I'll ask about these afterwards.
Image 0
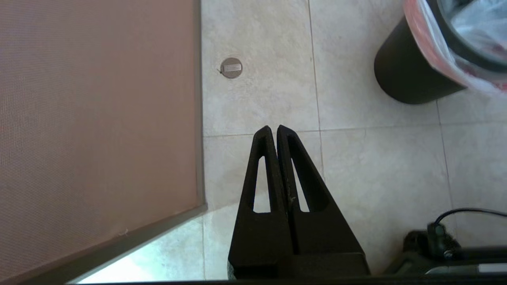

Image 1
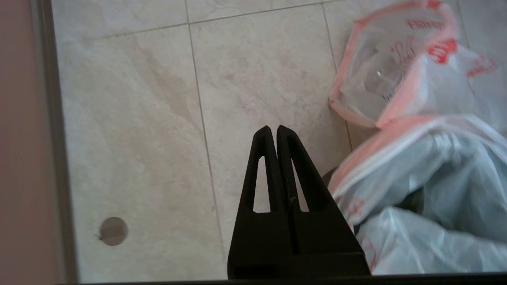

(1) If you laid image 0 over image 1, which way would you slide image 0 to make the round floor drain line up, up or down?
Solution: down
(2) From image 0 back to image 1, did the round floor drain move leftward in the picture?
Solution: yes
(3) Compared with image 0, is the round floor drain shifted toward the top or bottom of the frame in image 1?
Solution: bottom
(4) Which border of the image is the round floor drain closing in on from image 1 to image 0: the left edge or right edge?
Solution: right edge
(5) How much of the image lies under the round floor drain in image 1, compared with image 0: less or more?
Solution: less
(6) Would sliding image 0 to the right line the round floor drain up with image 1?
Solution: no
